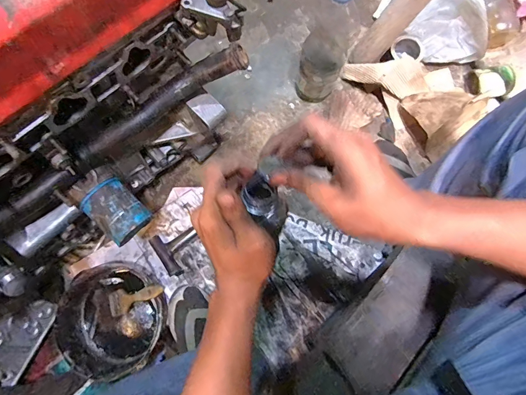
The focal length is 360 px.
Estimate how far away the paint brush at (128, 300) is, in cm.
66.8
